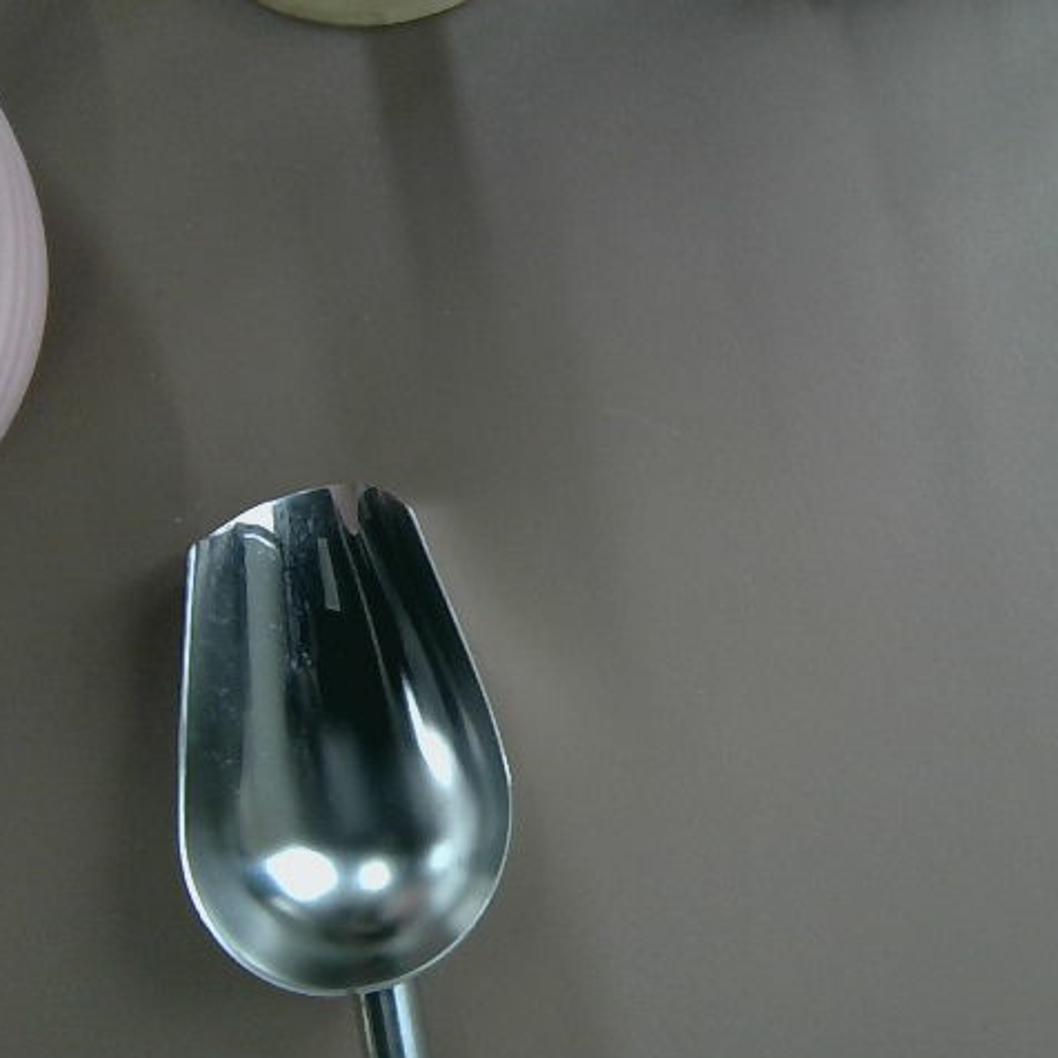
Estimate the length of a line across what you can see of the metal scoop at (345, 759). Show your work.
Real span: about 14.8 cm
Opposite edges: (340, 991), (352, 487)
Span in pixels = sqrt((352 - 340)^2 + (991 - 487)^2) = 504 px
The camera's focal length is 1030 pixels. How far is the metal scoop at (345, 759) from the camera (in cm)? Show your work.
Distance from the camera = focal length * real span / span in pixels = 1030 * 14.8 / 504 = 30.2 cm
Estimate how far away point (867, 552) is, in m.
0.333
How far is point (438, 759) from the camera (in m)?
0.312
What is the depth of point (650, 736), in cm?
33.5
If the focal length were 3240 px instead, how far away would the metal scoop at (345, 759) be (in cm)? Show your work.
Distance from the camera = focal length * real span / span in pixels = 3240 * 14.8 / 504 = 95.1 cm
